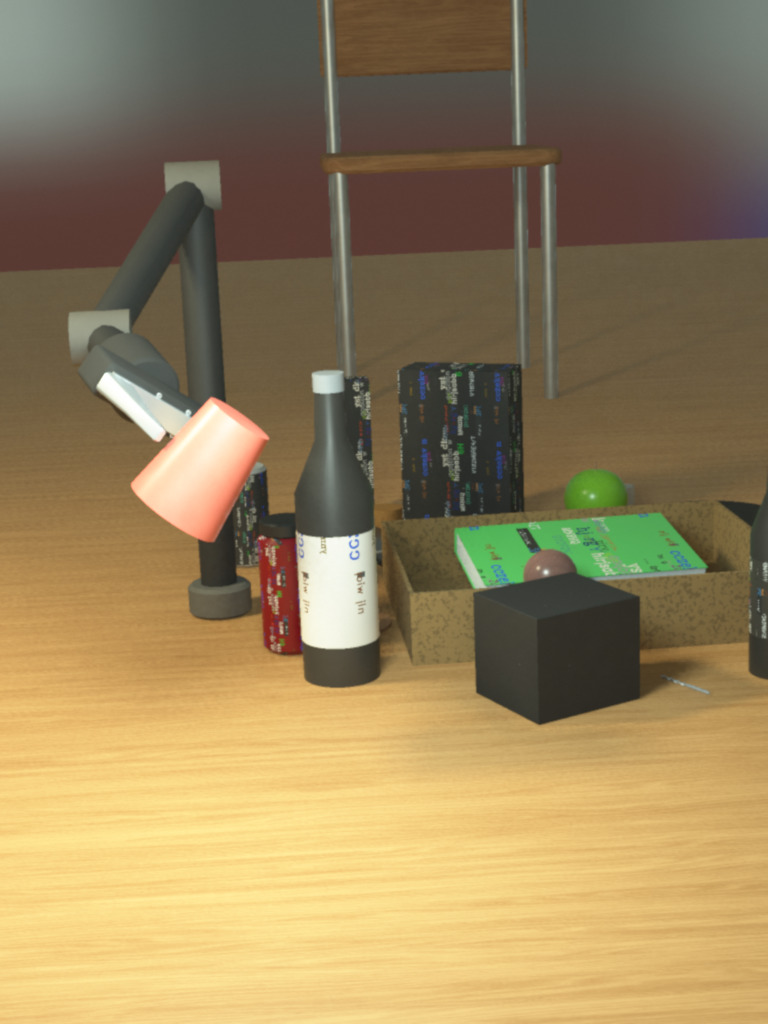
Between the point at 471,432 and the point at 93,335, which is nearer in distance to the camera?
the point at 93,335

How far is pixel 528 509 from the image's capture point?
2.24 m

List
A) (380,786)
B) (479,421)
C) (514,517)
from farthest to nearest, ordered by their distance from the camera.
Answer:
(479,421), (514,517), (380,786)

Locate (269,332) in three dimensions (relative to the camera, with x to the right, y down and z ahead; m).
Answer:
(-0.293, -0.459, 4.172)

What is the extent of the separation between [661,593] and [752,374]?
171.2 centimetres

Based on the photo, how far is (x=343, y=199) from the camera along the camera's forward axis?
296.2cm

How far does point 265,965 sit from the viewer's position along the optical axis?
106.6 centimetres

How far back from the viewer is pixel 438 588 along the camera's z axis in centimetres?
187.6

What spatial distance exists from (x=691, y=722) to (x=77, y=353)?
2.219ft

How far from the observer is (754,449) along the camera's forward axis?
8.395 feet

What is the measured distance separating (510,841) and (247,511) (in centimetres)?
83.6

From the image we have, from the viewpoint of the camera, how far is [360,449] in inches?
85.38

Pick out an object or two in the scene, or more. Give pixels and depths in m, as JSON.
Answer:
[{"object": "jar", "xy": [280, 584], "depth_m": 1.651}, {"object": "box", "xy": [557, 646], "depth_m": 1.451}]

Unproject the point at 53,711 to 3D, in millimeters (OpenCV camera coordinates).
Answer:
(-313, 189, 1543)

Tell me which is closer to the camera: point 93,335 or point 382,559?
point 93,335

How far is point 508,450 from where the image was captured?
2034mm

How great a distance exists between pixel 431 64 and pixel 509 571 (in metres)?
1.84

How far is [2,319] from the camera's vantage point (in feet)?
15.38
